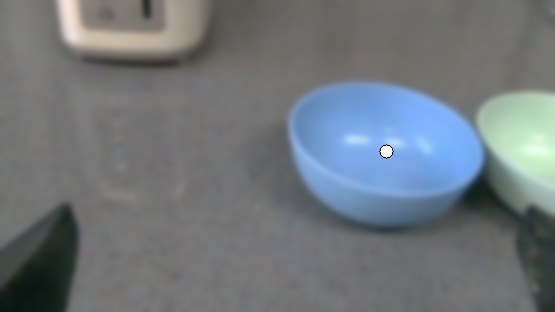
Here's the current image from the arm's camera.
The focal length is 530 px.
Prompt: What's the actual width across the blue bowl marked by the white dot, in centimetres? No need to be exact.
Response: 13 cm

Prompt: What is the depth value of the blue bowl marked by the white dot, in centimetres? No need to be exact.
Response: 41 cm

